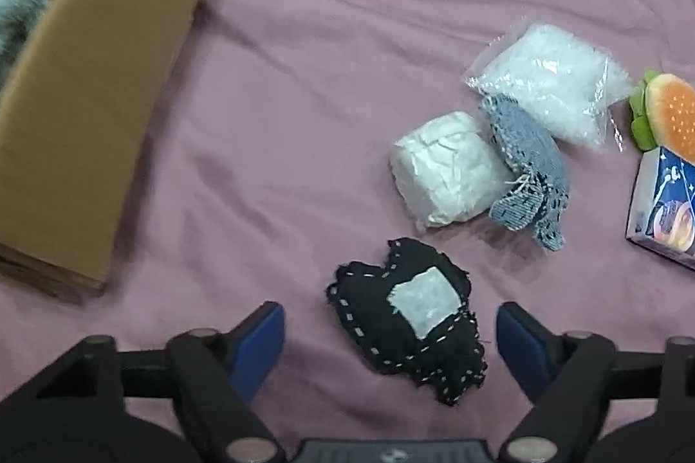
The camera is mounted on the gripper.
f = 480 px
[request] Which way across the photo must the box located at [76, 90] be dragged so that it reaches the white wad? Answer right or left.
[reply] Right
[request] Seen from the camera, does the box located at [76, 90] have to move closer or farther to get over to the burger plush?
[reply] Farther
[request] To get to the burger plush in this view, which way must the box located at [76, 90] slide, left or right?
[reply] Right
